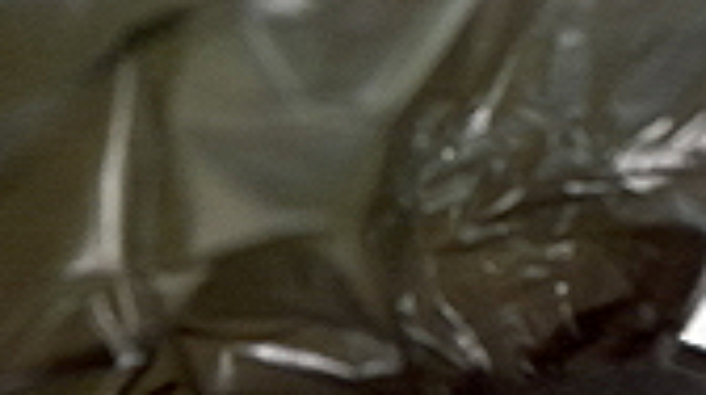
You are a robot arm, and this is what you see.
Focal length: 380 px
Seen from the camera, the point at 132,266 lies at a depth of 0.100 m.
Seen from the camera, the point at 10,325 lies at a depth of 0.092 m.
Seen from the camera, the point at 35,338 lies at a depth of 0.094 m.
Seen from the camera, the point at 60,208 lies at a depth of 0.094 m.
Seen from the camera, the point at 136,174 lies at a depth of 0.098 m.
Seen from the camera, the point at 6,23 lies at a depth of 0.088 m.
